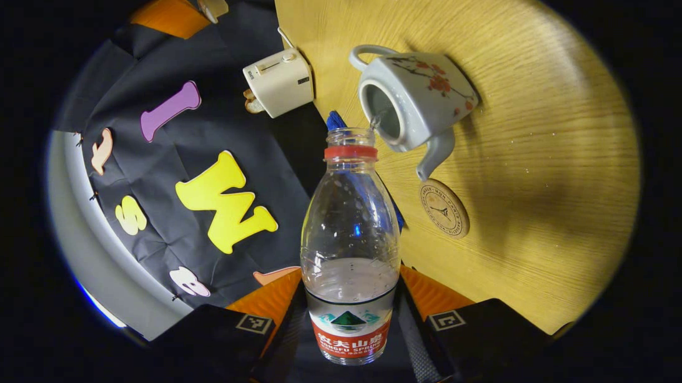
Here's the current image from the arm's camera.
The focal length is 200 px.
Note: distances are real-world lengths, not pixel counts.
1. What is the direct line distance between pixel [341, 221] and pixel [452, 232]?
11.9 inches
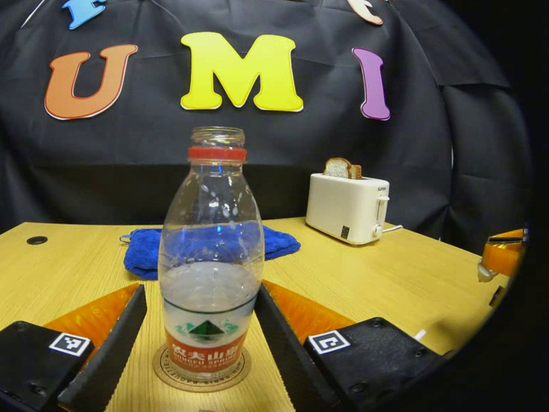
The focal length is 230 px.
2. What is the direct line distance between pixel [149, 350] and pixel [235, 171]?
7.8 inches
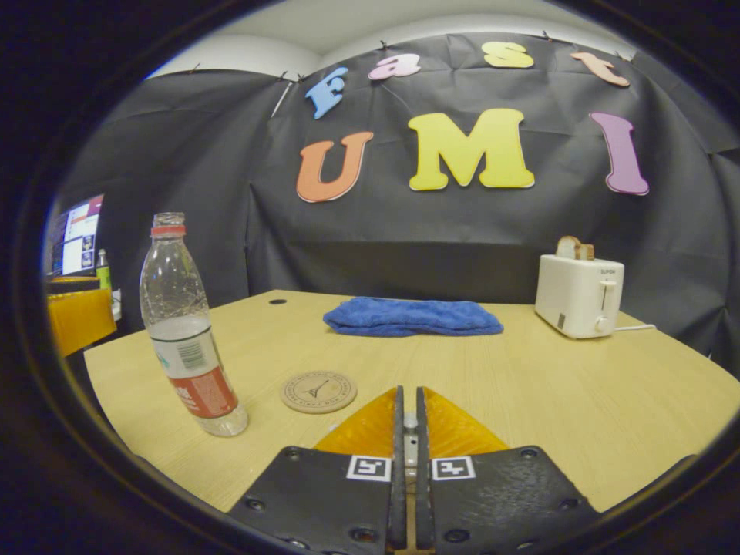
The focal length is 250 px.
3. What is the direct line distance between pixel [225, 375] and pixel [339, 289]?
25.5 inches
